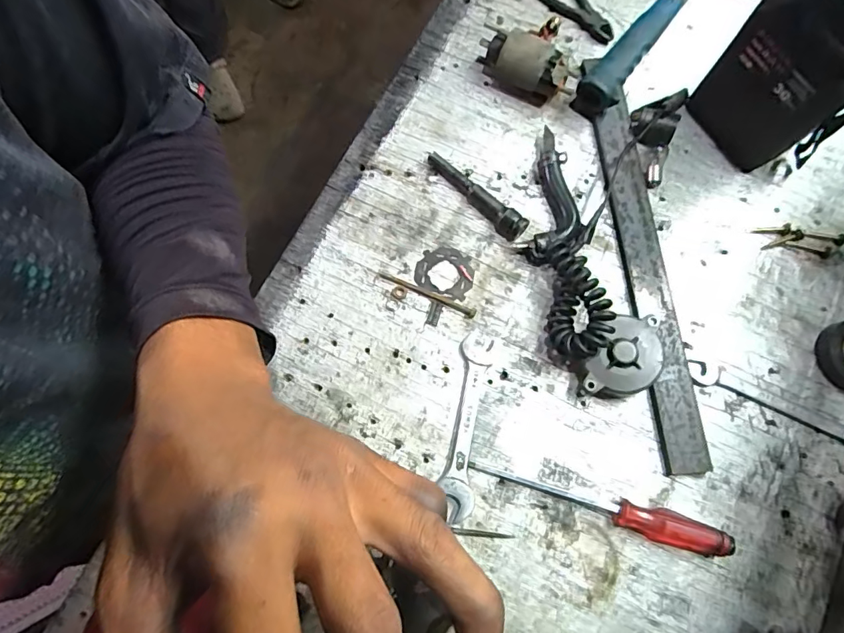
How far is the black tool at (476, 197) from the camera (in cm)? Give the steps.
Edges: (427, 158), (522, 234)
Actual size across the view ≈ 12.4 cm
Apparent size = sqrt((522 - 427)^2 + (234 - 158)^2) = 122 px
Focal length ≈ 480 px
Distance from the camera = focal length * actual size / apparent size = 480 * 12.4 / 122 = 48.8 cm
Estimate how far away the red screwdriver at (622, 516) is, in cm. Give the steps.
Edges: (468, 461), (735, 550)
Actual size across the view ≈ 24.5 cm
Apparent size = sqrt((735 - 468)^2 + (550 - 461)^2) = 281 px
Distance from the camera = focal length * actual size / apparent size = 480 * 24.5 / 281 = 41.9 cm
